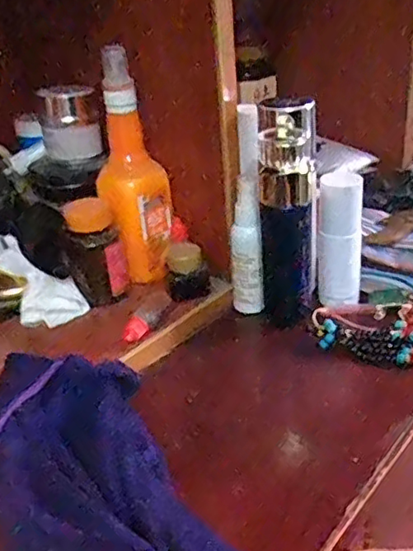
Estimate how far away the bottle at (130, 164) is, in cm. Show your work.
Endpoints: (113, 44), (146, 283)
Real span: about 20.9 cm
Span in the image = sqrt((146 - 113)^2 + (283 - 44)^2) = 241 px
Focal length: about 580 px
Distance from the camera = focal length * real span / span in the image = 580 * 20.9 / 241 = 50.3 cm
